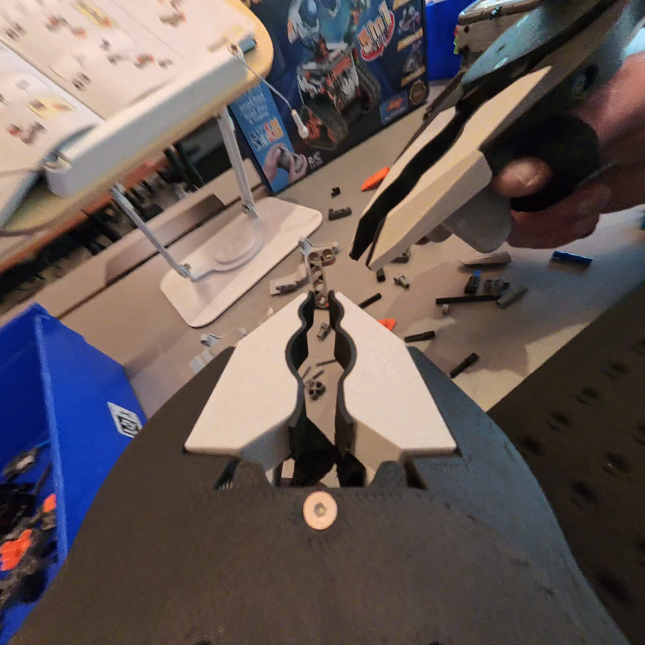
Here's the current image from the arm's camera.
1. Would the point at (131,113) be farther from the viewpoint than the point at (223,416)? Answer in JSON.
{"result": true}
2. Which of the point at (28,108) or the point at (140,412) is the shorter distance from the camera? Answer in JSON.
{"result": "point at (28,108)"}
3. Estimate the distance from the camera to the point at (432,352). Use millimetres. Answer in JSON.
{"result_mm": 207}
